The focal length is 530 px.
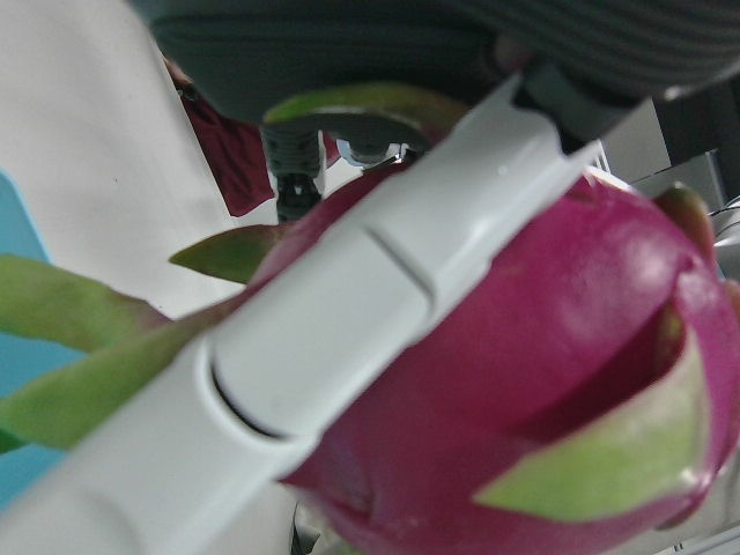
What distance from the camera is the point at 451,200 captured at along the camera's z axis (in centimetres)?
6.8

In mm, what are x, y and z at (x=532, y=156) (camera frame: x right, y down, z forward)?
(21, -16, 71)

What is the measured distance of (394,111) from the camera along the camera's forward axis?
87 mm

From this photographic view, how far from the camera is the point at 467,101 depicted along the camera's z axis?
0.286ft

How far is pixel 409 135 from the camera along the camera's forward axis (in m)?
0.097

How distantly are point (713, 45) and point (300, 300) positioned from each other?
0.058 metres

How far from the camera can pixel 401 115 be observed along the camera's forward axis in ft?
0.287

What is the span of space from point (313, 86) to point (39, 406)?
7.0 centimetres

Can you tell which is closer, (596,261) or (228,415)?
(228,415)

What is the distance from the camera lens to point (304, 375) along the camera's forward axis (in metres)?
0.062

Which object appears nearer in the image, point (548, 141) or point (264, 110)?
point (548, 141)

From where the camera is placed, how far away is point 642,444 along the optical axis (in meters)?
0.077

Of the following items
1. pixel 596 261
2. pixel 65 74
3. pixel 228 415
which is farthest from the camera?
pixel 65 74

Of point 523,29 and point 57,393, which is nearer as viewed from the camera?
point 523,29

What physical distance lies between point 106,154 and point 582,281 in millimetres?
781

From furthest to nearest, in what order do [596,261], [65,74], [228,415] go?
[65,74] → [596,261] → [228,415]

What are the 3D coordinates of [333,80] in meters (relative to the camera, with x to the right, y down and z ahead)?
(-0.006, -0.032, 0.086)

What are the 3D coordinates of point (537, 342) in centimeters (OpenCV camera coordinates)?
(2.4, 1.0, 7.7)

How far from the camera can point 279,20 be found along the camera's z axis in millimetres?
77

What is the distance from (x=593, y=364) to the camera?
0.078 m

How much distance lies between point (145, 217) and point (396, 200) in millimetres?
794

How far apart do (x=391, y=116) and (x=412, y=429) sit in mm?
50

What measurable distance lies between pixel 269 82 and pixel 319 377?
5.3 centimetres
